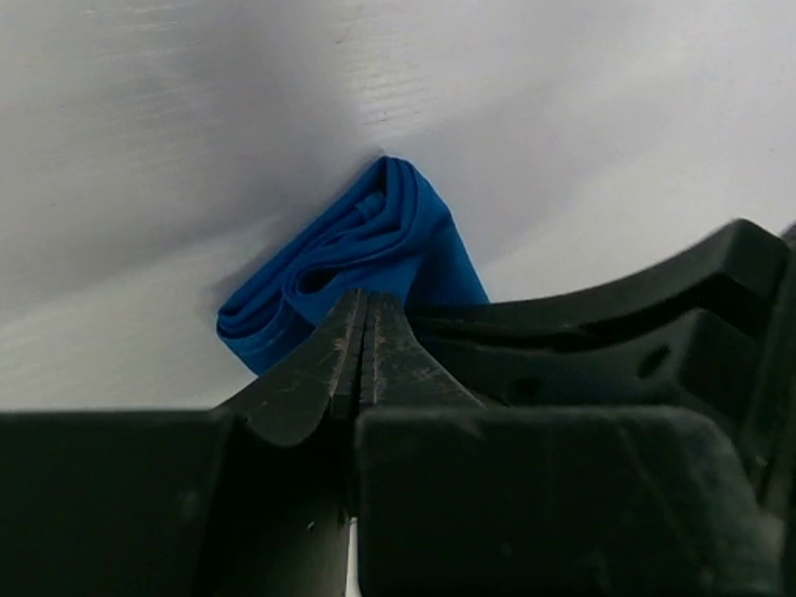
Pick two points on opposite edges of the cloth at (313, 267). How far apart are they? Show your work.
True span ≈ 6.8 cm
Endpoints: (233, 293), (454, 223)
Span in pixels = √((454 - 233)² + (293 - 223)²) = 232 px
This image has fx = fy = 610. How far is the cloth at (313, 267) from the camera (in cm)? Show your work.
Distance from the camera = focal length × true span / span in pixels = 610 × 6.8 / 232 = 17.9 cm
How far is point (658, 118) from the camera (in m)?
0.258
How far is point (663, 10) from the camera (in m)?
0.229
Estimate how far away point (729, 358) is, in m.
0.097
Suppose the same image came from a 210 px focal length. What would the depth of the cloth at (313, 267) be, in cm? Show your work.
Distance from the camera = focal length × true span / span in pixels = 210 × 6.8 / 232 = 6.2 cm
